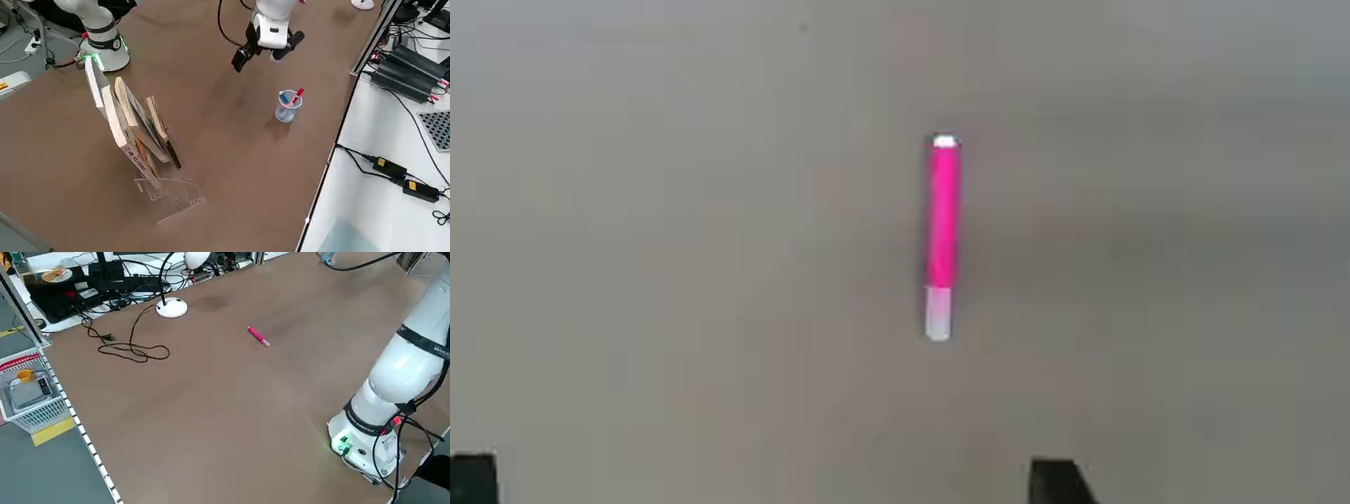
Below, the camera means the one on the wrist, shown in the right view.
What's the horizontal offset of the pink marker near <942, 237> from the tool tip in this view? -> Roughly 8.1 cm right.
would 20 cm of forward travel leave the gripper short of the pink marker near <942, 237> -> Yes.
